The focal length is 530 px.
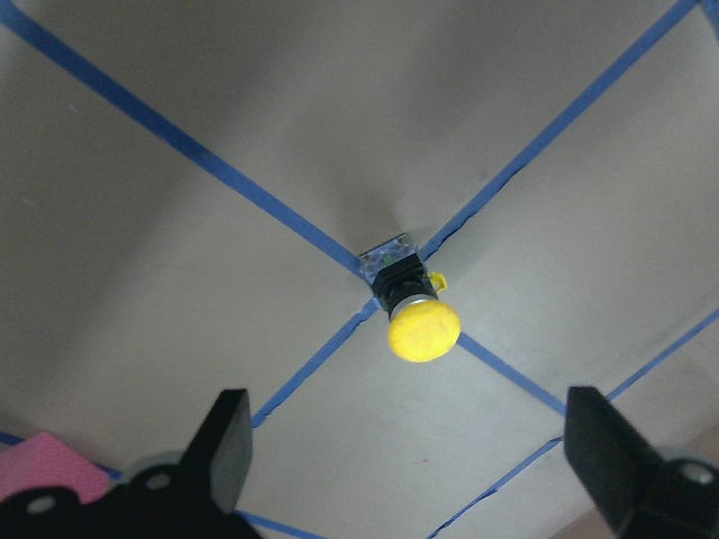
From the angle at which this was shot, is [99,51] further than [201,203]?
No

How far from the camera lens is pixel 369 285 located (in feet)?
1.004

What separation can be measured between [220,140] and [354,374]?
19.1 cm

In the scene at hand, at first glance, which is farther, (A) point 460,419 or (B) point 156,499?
(A) point 460,419

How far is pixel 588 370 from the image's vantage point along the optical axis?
1.348 feet

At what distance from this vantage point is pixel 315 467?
43.4 centimetres

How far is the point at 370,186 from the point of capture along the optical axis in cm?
26.1

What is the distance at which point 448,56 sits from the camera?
0.732 feet

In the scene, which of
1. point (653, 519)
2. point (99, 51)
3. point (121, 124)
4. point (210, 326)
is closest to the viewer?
point (653, 519)

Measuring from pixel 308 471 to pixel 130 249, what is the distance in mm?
258

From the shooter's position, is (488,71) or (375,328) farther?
(375,328)

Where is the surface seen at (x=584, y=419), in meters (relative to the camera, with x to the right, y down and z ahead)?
(0.054, 0.038, 0.130)

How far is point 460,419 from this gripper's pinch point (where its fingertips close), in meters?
0.286

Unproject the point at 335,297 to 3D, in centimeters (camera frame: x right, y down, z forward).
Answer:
(-2.0, 1.7, 30.7)

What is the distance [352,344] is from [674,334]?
0.251 meters

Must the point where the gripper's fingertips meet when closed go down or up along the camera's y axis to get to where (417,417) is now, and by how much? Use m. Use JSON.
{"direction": "down", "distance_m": 0.079}

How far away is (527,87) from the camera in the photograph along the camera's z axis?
240mm

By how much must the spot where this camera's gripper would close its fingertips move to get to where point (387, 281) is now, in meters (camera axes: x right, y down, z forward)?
(-0.001, -0.031, 0.127)

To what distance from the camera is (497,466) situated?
49.5 centimetres

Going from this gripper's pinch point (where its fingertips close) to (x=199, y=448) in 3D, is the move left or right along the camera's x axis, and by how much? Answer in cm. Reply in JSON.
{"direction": "left", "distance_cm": 4.7}

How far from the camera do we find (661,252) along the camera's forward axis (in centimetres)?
33.3

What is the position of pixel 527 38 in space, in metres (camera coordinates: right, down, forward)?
(0.068, -0.098, 0.224)

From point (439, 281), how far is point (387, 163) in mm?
88

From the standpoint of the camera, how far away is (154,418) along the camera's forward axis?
1.153ft

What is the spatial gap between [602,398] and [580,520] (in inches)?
22.25

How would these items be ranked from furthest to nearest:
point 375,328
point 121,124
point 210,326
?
point 375,328 → point 210,326 → point 121,124

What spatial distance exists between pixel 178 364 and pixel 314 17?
218 mm
